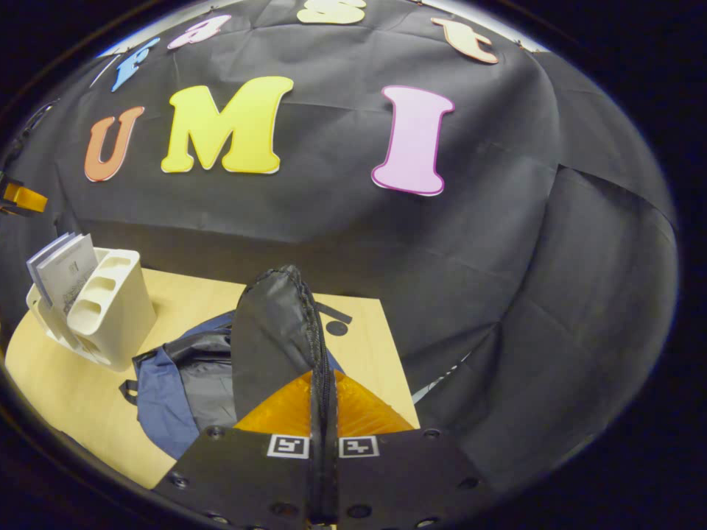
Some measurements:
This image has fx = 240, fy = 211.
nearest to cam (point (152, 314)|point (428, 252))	point (152, 314)
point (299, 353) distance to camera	14.2 cm
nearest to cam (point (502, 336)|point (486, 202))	point (486, 202)
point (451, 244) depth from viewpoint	61.0 cm
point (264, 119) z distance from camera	45.3 cm
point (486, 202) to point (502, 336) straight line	46.9 cm
